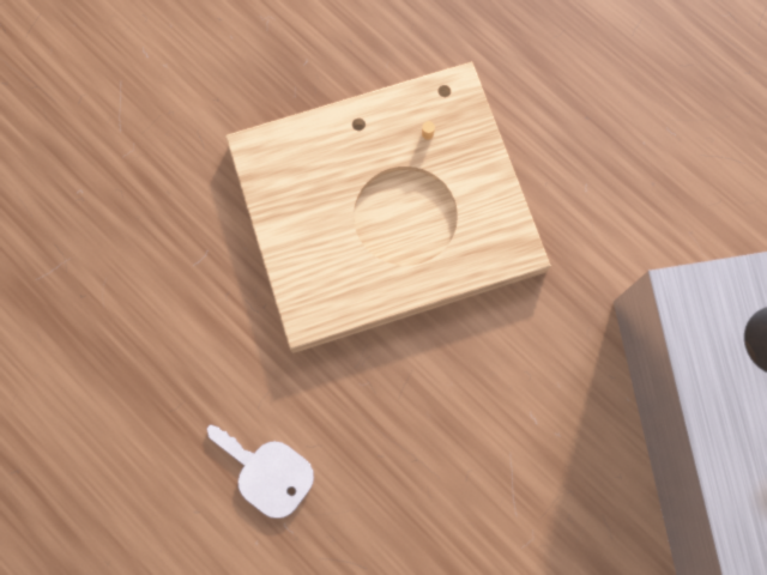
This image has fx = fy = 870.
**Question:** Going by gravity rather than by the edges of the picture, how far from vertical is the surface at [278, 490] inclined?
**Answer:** 90°

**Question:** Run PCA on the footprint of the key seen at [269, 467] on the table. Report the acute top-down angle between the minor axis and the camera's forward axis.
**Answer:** 37°

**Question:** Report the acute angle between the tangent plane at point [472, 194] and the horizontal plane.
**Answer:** 0°

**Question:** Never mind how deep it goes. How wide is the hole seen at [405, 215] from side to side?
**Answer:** 4 cm

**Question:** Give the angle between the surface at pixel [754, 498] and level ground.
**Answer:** 0°

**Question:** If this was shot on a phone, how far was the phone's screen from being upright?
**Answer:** 76°

